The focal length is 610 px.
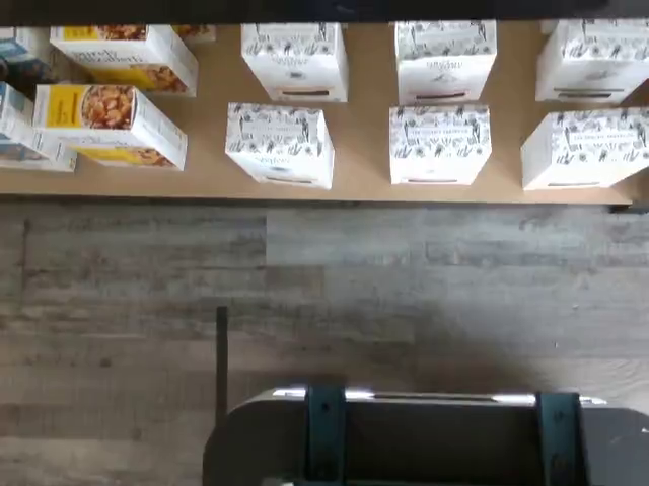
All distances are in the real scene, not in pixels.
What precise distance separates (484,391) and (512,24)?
565mm

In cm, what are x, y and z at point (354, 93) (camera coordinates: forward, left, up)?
(95.8, -3.3, 25.2)

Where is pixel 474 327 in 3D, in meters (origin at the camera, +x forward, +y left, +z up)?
(0.969, -0.223, -0.116)

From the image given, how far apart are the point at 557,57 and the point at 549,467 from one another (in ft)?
1.667

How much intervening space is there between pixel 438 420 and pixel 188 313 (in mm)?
540

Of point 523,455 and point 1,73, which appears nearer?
point 523,455

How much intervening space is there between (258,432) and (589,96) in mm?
654

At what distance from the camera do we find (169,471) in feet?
3.283

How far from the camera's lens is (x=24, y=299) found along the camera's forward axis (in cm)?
105.3

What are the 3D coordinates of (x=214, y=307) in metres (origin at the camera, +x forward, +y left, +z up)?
(1.017, 0.198, -0.088)

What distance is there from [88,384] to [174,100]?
1.610 feet

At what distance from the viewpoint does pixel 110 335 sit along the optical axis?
1.032 m

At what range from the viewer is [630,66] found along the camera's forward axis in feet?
2.534

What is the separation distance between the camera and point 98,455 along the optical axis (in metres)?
1.015

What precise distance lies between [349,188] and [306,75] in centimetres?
18.4

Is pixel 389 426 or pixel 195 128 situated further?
pixel 195 128

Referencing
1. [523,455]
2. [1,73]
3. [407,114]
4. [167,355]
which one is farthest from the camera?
[167,355]

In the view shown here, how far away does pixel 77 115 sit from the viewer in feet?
2.578

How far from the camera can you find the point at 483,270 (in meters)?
0.975

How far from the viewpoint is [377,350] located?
3.222 ft

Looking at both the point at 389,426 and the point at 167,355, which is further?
the point at 167,355

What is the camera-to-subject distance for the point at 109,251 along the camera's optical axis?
1046 millimetres

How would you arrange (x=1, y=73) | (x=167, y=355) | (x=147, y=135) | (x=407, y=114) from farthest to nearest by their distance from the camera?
(x=167, y=355) → (x=1, y=73) → (x=147, y=135) → (x=407, y=114)
